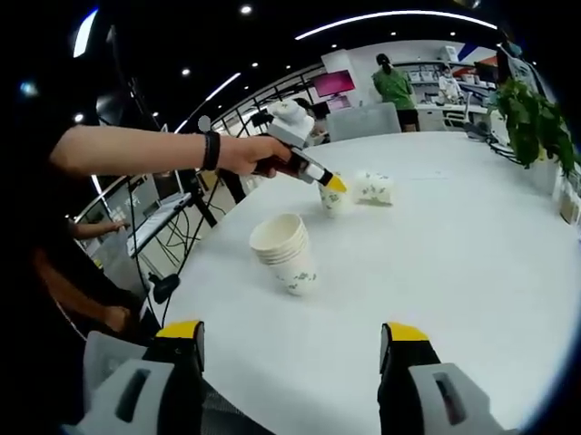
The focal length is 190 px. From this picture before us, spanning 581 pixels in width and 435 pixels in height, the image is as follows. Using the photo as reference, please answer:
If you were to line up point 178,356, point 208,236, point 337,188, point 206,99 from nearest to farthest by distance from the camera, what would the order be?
point 178,356
point 337,188
point 208,236
point 206,99

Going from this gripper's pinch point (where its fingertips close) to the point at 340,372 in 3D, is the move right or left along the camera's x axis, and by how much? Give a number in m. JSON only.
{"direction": "right", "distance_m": 0.043}

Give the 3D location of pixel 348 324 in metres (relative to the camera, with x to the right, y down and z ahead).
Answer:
(0.070, 0.115, 0.209)

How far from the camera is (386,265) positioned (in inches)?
10.16

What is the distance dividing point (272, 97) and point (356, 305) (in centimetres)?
588.1

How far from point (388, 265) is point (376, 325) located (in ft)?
0.325

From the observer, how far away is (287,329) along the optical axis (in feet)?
0.773

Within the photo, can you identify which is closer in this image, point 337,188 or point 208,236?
point 337,188

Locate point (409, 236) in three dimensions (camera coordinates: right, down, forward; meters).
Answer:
(0.201, 0.007, 0.280)

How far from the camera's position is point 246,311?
0.286 metres

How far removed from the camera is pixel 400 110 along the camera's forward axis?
1574 millimetres

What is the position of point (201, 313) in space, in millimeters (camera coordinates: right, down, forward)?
(-176, 158, 317)

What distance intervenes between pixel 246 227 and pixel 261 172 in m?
0.241

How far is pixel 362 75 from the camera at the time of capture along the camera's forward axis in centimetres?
300.4

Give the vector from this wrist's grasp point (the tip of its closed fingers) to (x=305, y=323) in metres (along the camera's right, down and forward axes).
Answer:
(0.007, 0.067, 0.107)

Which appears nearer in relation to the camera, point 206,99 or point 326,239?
point 326,239

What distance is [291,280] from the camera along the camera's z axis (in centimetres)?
24.7

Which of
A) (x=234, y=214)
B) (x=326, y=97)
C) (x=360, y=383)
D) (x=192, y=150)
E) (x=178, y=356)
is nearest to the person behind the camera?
(x=178, y=356)

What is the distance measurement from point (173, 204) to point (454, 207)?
29.09 inches

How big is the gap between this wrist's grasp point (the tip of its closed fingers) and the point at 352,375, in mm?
116

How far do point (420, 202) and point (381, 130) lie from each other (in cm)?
78.6

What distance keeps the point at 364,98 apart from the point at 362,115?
3607 mm

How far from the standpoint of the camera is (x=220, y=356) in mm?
227

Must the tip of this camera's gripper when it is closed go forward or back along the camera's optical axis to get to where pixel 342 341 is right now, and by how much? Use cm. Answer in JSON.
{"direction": "forward", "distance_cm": 6.6}

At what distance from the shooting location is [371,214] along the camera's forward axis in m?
0.368

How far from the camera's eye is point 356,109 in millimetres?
899

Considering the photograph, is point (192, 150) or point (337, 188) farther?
point (337, 188)
